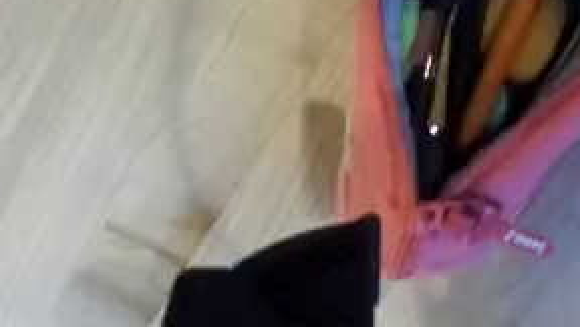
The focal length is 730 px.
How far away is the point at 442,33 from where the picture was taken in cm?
29.2

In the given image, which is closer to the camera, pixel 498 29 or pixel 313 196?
pixel 498 29

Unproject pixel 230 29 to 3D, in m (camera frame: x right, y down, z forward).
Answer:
(-0.027, -0.063, 0.354)

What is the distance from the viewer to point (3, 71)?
0.374m

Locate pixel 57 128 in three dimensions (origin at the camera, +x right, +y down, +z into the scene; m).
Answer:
(-0.111, -0.017, 0.375)

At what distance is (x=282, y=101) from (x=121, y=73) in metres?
0.078

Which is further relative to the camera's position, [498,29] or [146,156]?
[146,156]

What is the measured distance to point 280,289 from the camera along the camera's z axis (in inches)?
6.42

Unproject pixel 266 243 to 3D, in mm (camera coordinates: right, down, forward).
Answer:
(-11, 40, 368)

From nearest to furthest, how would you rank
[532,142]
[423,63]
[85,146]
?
[532,142], [423,63], [85,146]

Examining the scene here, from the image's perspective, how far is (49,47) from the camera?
0.369 m

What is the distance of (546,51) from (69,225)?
24.4cm

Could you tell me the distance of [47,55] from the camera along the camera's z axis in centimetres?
36.9

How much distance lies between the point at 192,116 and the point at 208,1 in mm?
54

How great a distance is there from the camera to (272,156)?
361 millimetres

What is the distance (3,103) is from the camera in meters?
0.377

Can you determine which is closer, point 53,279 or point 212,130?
point 212,130

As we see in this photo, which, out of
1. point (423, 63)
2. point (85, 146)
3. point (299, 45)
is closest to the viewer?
point (423, 63)

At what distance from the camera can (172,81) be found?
14.27 inches

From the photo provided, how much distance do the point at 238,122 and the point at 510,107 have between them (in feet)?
0.428

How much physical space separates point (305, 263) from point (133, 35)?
22.2cm

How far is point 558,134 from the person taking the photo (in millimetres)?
259

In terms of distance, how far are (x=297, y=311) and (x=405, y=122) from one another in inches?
4.80
